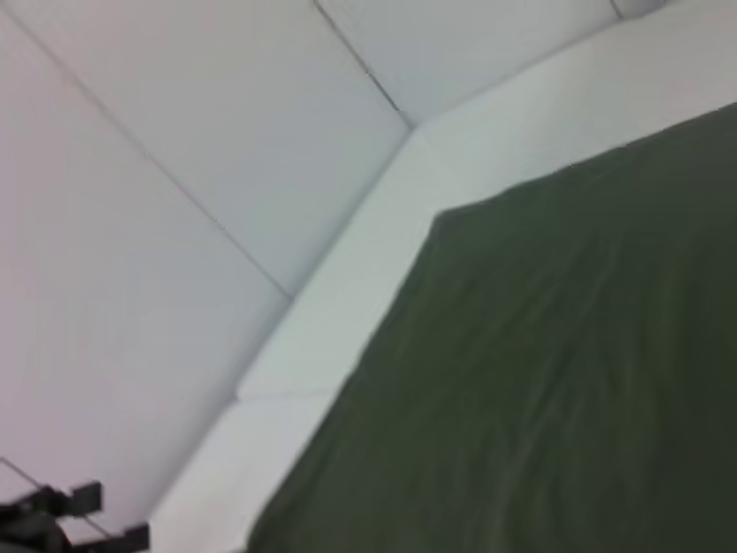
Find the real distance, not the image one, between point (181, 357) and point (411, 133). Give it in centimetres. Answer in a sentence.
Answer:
The direct distance between point (181, 357) and point (411, 133) works out to 55 cm.
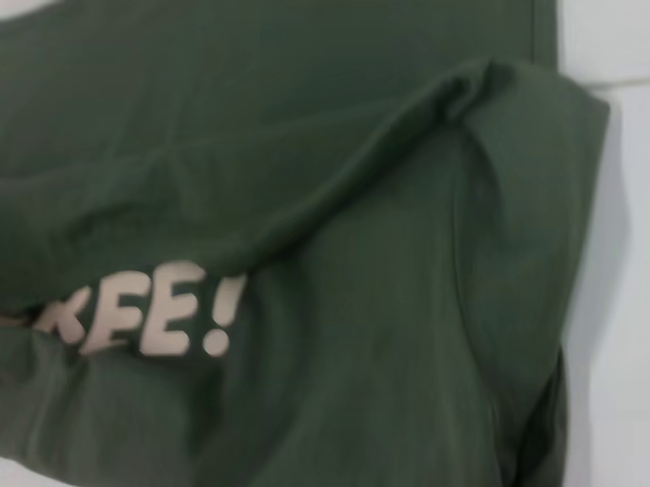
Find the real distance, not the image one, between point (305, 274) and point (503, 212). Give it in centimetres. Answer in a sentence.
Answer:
The direct distance between point (305, 274) and point (503, 212) works out to 10 cm.
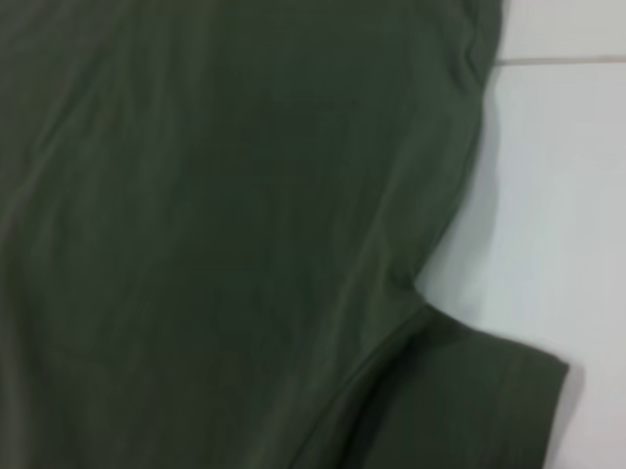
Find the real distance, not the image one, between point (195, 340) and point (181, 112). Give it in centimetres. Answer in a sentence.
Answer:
The direct distance between point (195, 340) and point (181, 112) works out to 14 cm.
